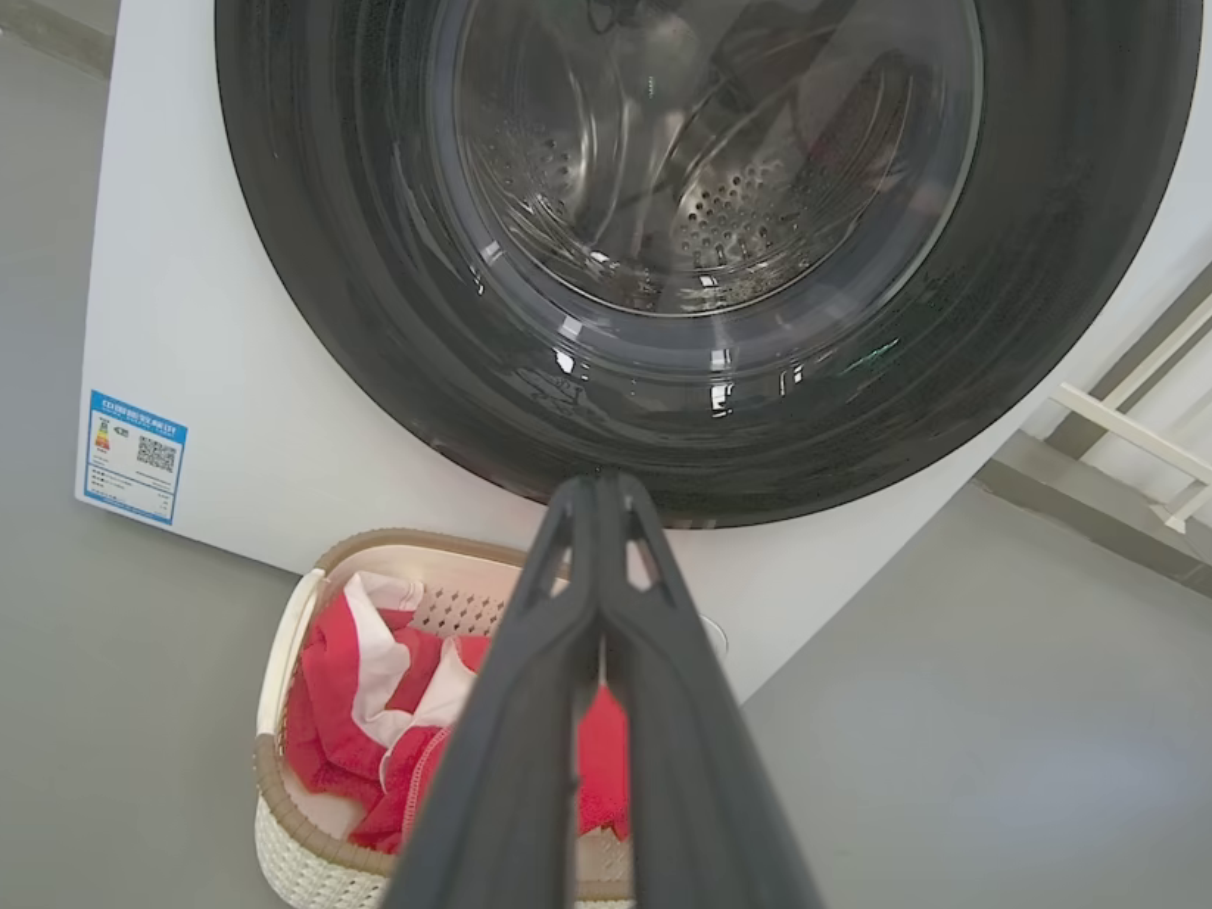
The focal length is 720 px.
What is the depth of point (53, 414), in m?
0.56
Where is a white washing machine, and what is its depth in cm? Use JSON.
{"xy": [657, 164], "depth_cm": 40.7}
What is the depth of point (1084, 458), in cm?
137.4
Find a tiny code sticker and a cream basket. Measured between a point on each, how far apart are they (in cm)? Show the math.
Tiny code sticker: at (133, 439), depth ≈ 47.9 cm
Cream basket: at (323, 874), depth ≈ 32.0 cm
Difference in the image plane ≈ 26.7 cm
Depth difference = 47.9 - 32.0 = 15.9 cm
Distance = sqrt(difference in the image plane^2 + depth difference^2) = sqrt(26.7^2 + 15.9^2) = 31.1 cm
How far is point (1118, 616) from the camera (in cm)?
115.8
